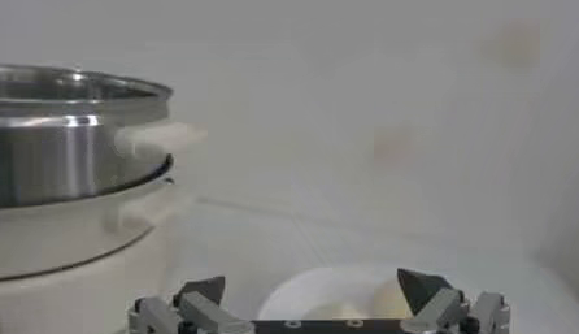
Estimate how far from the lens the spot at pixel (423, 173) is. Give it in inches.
around 25.9 inches
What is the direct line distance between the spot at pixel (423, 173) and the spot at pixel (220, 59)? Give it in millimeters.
around 363 millimeters
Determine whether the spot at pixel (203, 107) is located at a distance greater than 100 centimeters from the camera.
no
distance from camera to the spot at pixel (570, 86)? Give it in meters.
around 0.600 meters
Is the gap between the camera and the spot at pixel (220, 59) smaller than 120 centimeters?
yes
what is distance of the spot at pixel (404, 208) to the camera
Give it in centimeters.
around 67.2 centimeters
